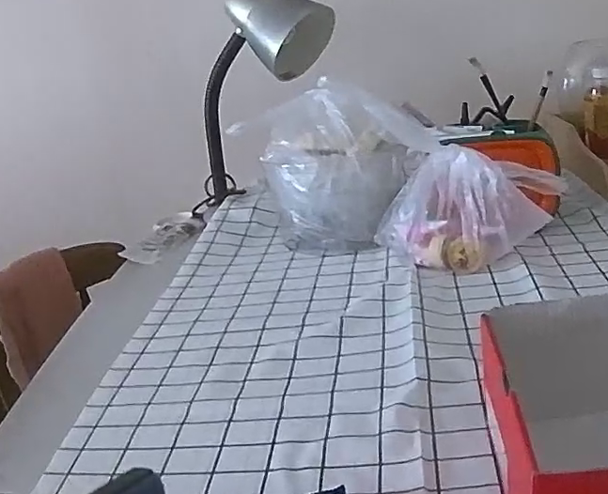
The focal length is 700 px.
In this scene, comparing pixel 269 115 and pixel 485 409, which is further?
pixel 269 115

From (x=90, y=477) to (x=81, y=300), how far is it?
63.2 cm

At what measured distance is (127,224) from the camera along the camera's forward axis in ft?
4.713

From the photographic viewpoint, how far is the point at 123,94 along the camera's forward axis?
1.350 metres

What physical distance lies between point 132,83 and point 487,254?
81.7 centimetres

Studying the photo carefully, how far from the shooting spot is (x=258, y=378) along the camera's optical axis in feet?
2.318

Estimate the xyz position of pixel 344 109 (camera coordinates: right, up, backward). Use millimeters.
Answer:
(56, 203, -1016)

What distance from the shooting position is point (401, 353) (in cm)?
70.0

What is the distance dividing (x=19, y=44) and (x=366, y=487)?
1.203 metres

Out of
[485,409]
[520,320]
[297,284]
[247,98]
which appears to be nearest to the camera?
[520,320]

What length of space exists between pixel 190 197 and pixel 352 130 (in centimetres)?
50.8

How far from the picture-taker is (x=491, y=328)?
1.663 ft

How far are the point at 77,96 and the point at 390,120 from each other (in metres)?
0.767

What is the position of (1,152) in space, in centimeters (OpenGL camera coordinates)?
(-65.6, 21.2, -140.6)

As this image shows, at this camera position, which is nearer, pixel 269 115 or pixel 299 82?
pixel 269 115

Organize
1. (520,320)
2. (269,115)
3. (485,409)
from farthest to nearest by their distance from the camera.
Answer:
(269,115), (485,409), (520,320)

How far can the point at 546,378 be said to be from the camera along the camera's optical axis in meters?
0.542

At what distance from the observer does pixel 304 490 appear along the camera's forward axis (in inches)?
20.68

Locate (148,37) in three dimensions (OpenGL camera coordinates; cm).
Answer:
(-31.0, 41.3, -131.3)

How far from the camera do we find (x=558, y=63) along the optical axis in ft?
4.173

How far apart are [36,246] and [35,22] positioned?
0.482 m

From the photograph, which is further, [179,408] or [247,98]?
[247,98]

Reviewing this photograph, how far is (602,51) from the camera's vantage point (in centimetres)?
124.4
